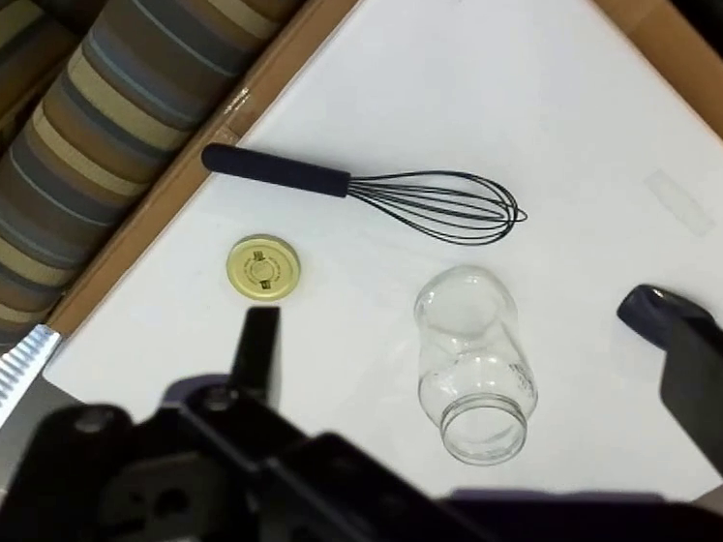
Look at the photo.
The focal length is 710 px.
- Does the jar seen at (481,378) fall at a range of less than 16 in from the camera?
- no
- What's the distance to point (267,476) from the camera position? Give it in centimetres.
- approximately 9.2 cm
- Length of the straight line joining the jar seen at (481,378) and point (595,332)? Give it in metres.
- approximately 0.210 m
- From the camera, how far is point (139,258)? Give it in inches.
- approximately 26.0 in
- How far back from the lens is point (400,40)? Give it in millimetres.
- approximately 536 mm
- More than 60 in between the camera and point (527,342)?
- no
